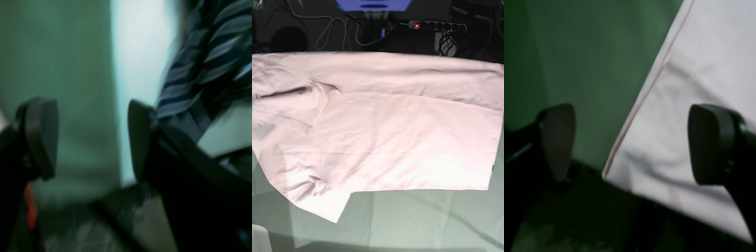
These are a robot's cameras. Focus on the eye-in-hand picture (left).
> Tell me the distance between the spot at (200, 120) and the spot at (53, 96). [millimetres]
246 millimetres
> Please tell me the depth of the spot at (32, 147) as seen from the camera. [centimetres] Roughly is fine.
8 centimetres
